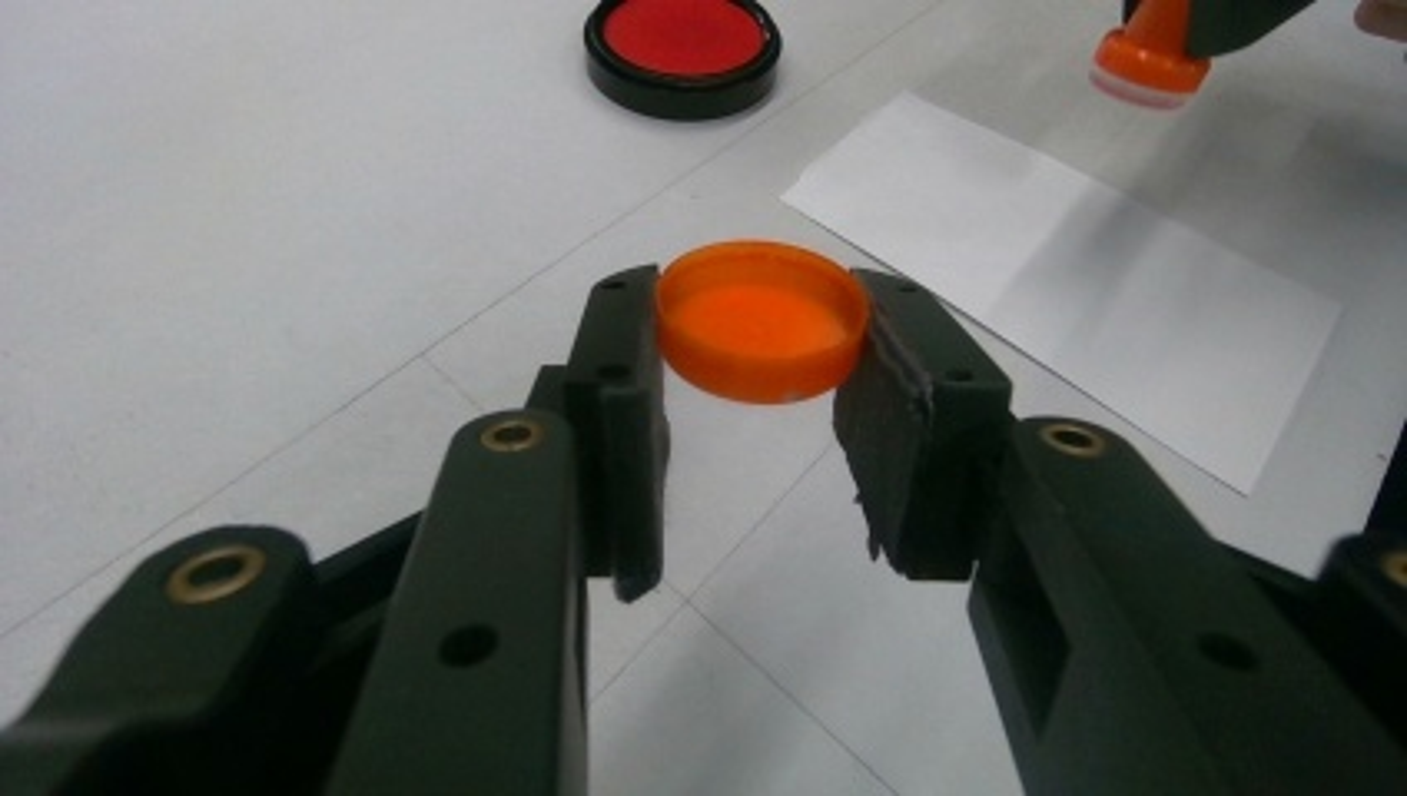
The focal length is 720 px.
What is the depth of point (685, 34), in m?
0.250
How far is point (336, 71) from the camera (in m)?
0.245
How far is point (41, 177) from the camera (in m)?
0.207
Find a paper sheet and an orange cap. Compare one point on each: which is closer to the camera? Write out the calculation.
Paper sheet: at (1176, 326), depth ≈ 20.7 cm
Orange cap: at (1146, 71), depth ≈ 17.4 cm
Compare the depths: 17.4 < 20.7
Closer to the camera: orange cap
